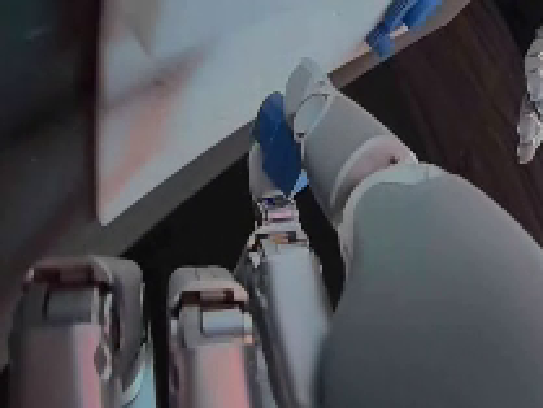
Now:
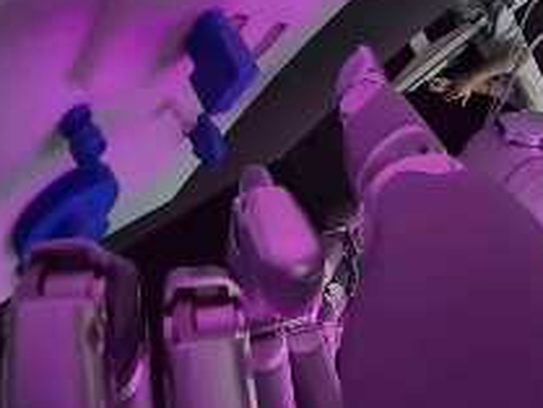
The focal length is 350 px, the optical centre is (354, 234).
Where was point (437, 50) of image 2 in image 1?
out of view
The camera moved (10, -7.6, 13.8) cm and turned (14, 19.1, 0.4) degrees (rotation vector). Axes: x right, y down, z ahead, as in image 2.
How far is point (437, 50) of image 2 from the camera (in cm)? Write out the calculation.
Match in image 1: out of view, so can't triangulate
Depth: about 139.9 cm
